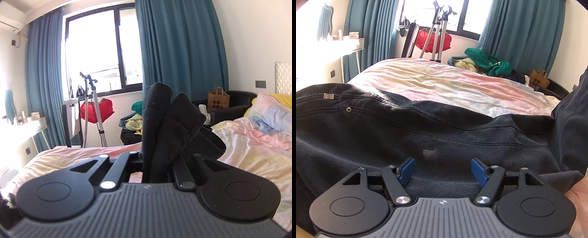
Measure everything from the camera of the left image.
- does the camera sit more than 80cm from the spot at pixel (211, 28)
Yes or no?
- Yes
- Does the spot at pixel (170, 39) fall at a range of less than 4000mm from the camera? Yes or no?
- Yes
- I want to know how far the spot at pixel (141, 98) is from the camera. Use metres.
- The spot at pixel (141, 98) sits about 1.861m away.
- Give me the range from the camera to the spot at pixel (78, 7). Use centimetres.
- 147.1cm from the camera.
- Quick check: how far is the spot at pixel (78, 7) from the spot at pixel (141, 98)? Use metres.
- Just about 1.867m.
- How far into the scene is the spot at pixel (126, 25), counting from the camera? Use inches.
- Maybe 69.3in.
